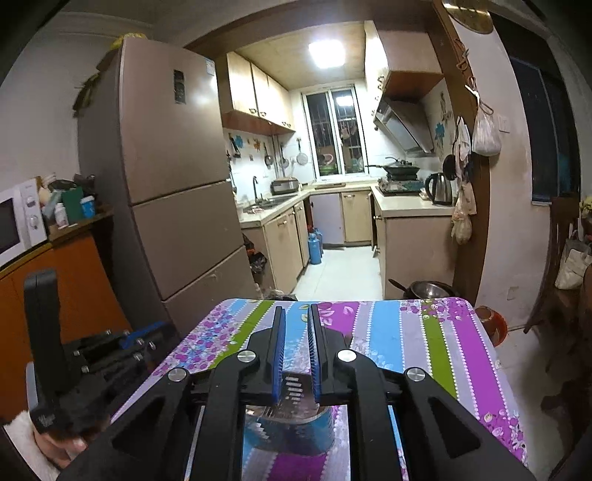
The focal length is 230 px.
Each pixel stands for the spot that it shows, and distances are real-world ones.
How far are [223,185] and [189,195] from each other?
23.6 centimetres

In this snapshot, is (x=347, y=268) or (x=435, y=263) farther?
(x=347, y=268)

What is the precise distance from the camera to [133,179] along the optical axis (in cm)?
58.1

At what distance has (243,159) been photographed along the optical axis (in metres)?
2.392

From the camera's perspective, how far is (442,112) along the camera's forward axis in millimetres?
1138

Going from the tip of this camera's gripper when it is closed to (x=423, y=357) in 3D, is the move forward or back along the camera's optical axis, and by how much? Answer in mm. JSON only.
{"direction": "forward", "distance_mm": 249}

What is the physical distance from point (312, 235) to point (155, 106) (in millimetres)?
2254

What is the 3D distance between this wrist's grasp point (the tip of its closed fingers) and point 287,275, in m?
1.891

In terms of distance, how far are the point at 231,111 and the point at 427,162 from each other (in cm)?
177.6

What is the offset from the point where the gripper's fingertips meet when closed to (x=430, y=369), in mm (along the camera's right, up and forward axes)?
(263, -191, 214)

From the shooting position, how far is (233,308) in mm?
699

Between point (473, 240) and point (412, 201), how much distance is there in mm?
544

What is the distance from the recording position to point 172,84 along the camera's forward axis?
642 mm

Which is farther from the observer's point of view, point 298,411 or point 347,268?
point 347,268

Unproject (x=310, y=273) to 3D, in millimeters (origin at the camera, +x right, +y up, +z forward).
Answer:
(168, -238, 2497)

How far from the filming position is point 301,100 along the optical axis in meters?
2.811

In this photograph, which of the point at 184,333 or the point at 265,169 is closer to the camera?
the point at 184,333

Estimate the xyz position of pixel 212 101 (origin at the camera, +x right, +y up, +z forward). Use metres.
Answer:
(-0.406, 0.747, 0.892)

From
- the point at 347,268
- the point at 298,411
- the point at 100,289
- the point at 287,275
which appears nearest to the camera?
the point at 298,411

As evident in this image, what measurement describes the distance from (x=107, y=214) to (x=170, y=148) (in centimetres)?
35.9

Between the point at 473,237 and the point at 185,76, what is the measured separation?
1695mm

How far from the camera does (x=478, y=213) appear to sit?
924 millimetres

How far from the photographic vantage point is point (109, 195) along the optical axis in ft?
2.105

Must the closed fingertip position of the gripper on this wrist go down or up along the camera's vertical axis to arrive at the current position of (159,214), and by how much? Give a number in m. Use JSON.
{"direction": "up", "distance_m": 0.172}

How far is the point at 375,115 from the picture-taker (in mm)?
2219

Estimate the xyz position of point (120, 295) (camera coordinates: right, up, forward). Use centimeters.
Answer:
(-85.0, -21.2, 85.8)

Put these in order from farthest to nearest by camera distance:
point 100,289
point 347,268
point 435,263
point 347,268 → point 435,263 → point 100,289
